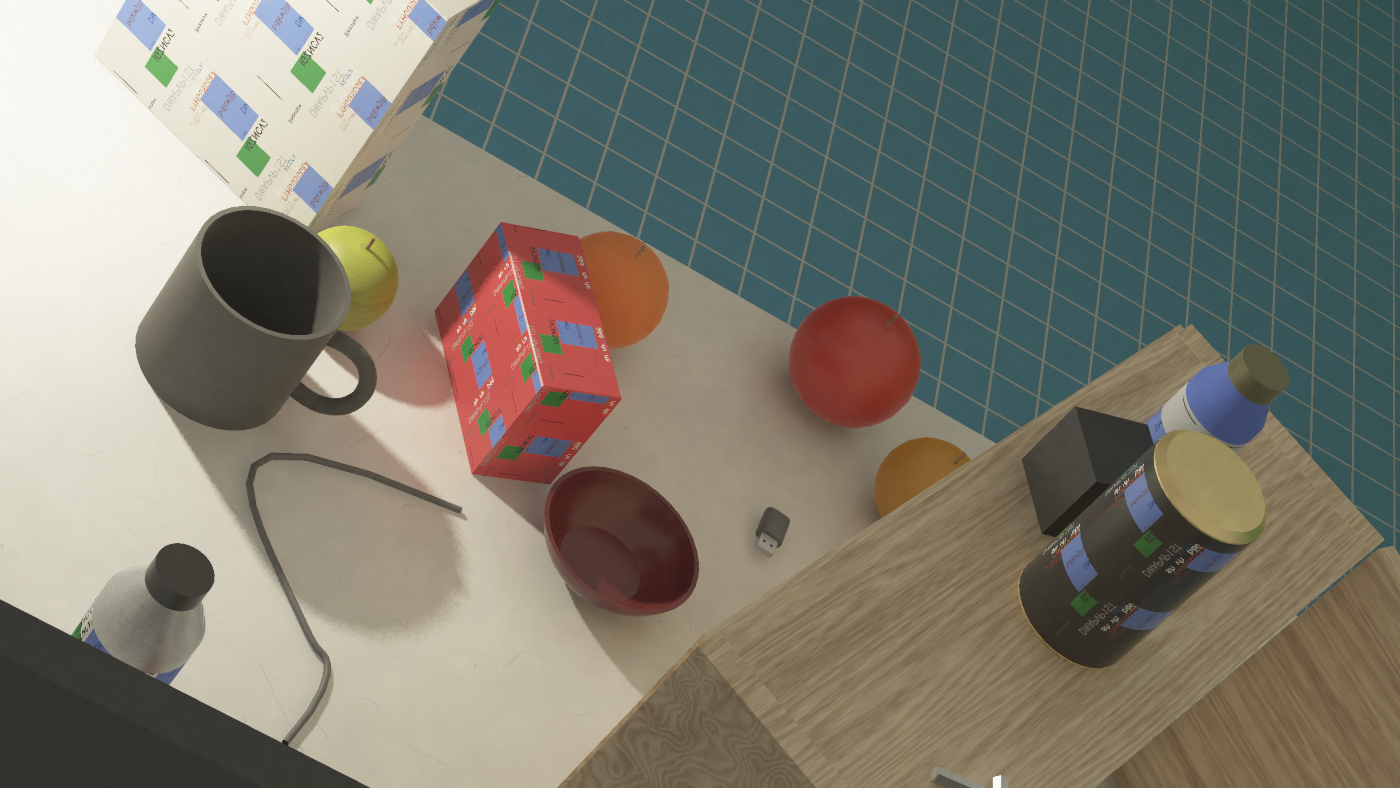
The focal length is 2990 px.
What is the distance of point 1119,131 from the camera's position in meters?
3.50

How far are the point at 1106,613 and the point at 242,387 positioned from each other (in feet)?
1.60

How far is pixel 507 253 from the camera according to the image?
1.72 meters

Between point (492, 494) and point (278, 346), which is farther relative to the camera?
point (492, 494)

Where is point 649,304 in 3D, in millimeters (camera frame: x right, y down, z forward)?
(-31, -54, 1807)

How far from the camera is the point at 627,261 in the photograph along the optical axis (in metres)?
1.80

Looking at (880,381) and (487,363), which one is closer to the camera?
(487,363)

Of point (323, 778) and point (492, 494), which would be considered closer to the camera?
point (323, 778)

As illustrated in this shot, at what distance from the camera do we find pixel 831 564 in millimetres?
1440

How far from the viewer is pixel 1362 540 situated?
1683mm

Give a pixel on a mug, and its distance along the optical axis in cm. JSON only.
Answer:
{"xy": [234, 352], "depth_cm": 159.7}

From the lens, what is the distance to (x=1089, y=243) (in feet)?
10.92

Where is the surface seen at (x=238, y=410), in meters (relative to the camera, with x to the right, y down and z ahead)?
(-0.252, 0.009, 1.634)

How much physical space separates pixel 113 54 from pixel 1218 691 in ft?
2.48

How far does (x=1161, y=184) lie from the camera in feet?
11.42

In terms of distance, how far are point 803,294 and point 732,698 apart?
167.2 cm

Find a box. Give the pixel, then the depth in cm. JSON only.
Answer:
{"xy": [526, 354], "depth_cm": 168.7}

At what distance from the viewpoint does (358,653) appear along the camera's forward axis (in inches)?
62.97

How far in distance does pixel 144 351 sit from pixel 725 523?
1.238 feet
